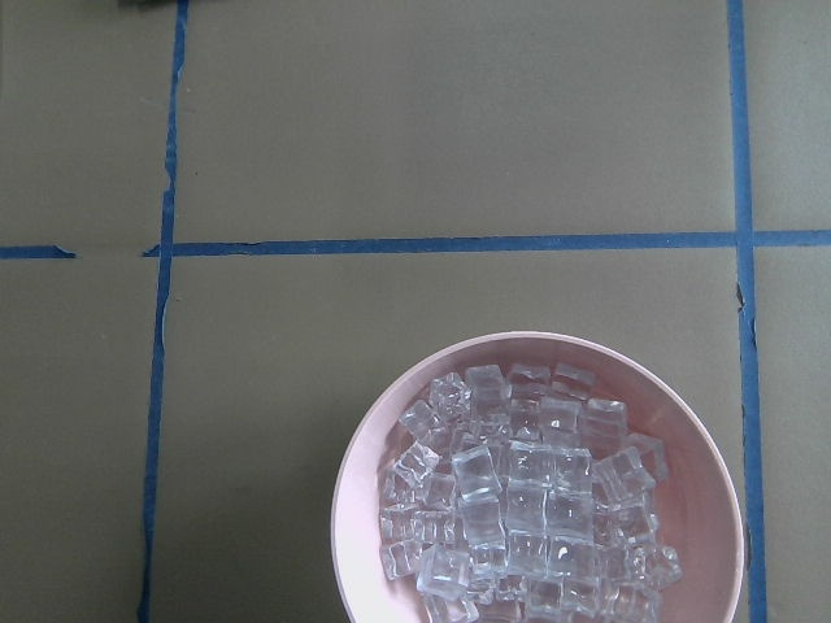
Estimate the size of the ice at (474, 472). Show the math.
True size ~ 2.6 cm
Endpoints: (467, 450), (481, 495)
Apparent size = sqrt((481 - 467)**2 + (495 - 450)**2) = 47 px
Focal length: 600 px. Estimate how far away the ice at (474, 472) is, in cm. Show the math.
Depth = focal length * true size / apparent size = 600 * 2.6 / 47 = 33.2 cm
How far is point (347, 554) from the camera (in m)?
0.32
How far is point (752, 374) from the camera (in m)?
0.38
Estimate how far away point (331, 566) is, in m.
0.41
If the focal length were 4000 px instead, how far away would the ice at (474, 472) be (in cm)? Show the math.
Depth = focal length * true size / apparent size = 4000 * 2.6 / 47 = 221.3 cm
